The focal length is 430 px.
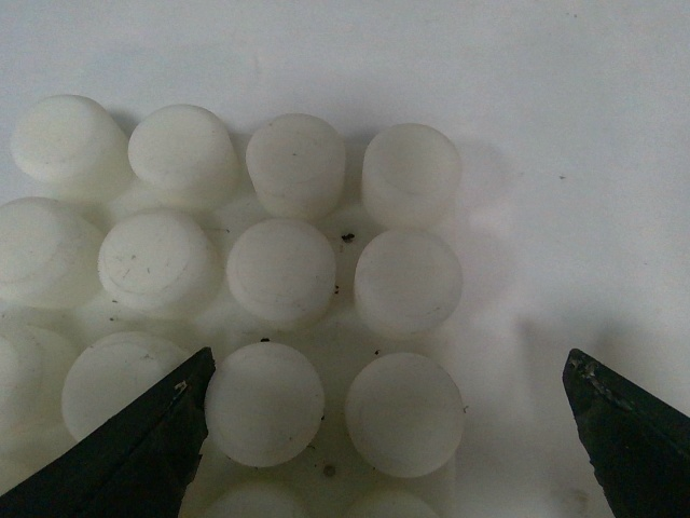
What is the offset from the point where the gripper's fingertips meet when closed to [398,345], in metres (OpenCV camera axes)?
(0.006, -0.001, 0.014)

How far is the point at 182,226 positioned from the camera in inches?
4.21

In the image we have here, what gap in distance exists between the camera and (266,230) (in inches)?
4.11

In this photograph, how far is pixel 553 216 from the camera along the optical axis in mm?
128

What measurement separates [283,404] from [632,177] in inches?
4.87

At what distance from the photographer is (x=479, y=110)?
0.140 metres

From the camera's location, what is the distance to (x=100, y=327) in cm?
11.3

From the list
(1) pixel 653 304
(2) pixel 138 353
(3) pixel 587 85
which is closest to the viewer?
(2) pixel 138 353

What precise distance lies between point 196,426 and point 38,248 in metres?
0.060

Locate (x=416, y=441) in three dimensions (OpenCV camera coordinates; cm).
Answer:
(1.5, 3.7, 8.9)

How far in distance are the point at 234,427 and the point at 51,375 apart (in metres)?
0.053

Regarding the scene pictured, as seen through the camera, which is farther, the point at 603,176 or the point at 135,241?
the point at 603,176

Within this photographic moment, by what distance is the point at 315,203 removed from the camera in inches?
4.47

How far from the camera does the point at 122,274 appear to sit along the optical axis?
0.334ft

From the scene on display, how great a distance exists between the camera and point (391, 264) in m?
0.101

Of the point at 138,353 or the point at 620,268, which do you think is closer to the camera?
the point at 138,353

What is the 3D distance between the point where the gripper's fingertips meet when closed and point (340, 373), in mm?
15

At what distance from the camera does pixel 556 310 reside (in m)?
0.119

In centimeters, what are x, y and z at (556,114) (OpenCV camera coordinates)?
(6.9, -4.9, 13.9)

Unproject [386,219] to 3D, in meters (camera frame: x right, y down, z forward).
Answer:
(0.011, -0.012, 0.117)

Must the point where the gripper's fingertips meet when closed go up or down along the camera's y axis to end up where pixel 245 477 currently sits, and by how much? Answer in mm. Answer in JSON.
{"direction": "down", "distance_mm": 28}

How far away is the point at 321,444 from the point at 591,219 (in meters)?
0.100

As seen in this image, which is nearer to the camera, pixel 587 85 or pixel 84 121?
pixel 84 121

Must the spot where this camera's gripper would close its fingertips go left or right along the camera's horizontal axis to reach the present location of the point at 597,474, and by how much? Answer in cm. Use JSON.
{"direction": "right", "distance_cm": 4.6}

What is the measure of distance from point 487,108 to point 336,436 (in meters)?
0.111

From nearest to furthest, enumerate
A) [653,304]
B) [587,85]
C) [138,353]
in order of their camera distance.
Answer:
[138,353] → [653,304] → [587,85]

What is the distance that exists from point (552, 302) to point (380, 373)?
0.058m
